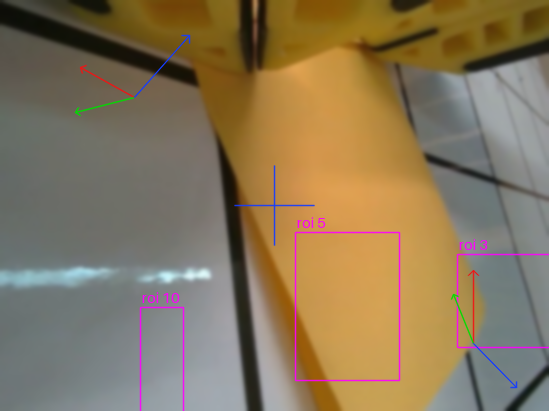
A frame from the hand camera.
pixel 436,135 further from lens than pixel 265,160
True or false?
true
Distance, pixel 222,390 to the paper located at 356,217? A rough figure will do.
~57 mm
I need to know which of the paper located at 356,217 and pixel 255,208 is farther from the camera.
the paper located at 356,217
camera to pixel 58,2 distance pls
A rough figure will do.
~61 mm
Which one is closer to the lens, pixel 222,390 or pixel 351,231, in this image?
pixel 222,390
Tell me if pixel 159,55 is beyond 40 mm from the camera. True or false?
true
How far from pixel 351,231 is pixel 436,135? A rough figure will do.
~97 mm
